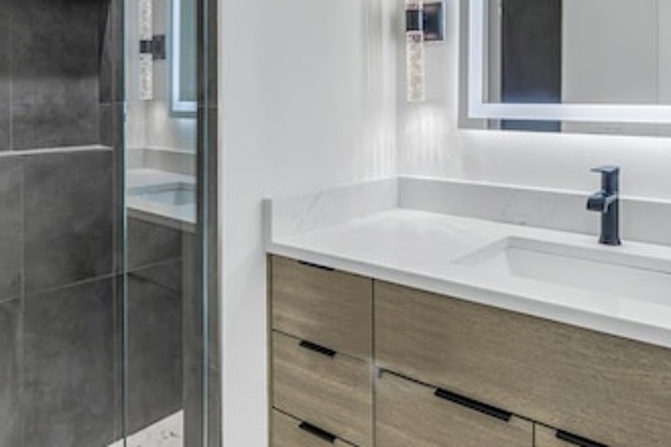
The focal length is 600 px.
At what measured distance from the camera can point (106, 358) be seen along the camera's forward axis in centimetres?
234

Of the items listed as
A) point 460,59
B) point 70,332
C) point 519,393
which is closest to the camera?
point 519,393

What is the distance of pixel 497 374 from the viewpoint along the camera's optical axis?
1181 millimetres

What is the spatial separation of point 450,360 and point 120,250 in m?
0.75

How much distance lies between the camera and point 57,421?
87.5 inches

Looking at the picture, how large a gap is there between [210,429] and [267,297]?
35 cm

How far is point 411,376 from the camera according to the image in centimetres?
132

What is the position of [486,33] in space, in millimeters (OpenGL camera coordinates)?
(474, 595, -1806)

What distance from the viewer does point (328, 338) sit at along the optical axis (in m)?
1.47

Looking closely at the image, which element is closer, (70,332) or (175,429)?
(175,429)

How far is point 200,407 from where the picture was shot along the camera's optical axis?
154 centimetres

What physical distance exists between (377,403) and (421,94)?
102cm

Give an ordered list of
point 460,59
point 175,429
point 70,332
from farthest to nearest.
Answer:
point 70,332 > point 460,59 > point 175,429

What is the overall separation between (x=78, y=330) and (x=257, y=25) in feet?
4.47

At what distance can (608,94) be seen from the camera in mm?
1593

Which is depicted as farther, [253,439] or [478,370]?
[253,439]

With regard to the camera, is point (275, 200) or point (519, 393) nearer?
point (519, 393)

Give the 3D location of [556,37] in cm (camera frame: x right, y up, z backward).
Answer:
(64, 54, -167)

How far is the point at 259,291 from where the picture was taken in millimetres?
1604

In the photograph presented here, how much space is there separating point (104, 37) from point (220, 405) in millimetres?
1478

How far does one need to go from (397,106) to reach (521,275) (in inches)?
28.6

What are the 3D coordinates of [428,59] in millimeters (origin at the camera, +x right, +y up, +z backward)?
(309, 547, -1941)

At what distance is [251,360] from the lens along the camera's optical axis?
160 cm
